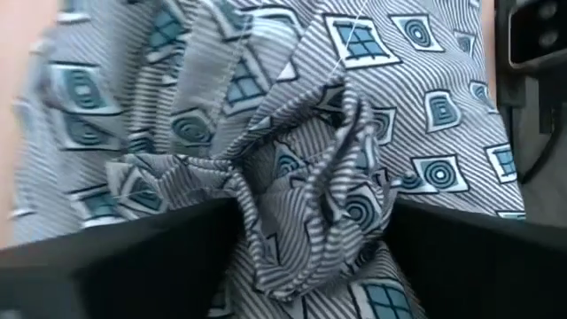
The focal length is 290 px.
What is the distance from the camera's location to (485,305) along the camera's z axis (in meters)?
0.066

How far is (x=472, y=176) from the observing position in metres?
0.109

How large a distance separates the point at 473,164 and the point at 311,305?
0.081 meters

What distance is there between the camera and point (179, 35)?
11.2 cm

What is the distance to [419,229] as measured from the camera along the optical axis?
85mm

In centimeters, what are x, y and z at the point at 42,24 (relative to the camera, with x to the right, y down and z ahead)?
(-10.4, -5.9, 12.2)

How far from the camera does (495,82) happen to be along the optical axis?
19.5 centimetres

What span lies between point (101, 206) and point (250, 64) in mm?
75

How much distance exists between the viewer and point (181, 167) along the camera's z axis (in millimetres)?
103

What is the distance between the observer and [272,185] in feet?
0.326

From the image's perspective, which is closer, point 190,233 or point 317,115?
point 190,233

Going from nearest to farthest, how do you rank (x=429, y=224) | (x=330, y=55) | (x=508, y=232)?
1. (x=508, y=232)
2. (x=429, y=224)
3. (x=330, y=55)

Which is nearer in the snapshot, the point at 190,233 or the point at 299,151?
the point at 190,233

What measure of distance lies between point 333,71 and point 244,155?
0.144 feet

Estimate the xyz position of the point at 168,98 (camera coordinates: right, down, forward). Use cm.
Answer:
(-4.5, -2.5, 11.1)

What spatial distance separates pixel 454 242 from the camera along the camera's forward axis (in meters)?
0.072

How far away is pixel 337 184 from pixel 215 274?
0.046m

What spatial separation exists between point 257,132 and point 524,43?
191 millimetres

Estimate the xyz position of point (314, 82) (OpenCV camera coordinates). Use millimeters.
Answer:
(10, -28, 100)

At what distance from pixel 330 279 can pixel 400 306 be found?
0.024 meters

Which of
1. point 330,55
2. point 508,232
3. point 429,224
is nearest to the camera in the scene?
point 508,232

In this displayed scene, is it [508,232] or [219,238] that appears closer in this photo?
[508,232]

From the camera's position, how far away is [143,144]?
11.0cm
